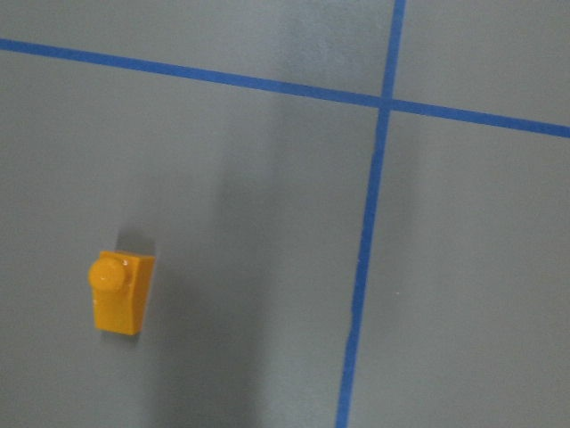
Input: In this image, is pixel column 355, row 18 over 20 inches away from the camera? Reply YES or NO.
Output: NO
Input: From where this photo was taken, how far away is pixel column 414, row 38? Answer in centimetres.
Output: roughly 36.4 centimetres
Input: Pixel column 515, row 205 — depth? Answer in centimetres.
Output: roughly 35.1 centimetres
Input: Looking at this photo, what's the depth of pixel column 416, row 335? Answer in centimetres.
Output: roughly 34.3 centimetres
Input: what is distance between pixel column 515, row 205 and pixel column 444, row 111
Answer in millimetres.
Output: roughly 100 millimetres
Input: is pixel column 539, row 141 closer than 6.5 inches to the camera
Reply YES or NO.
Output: NO
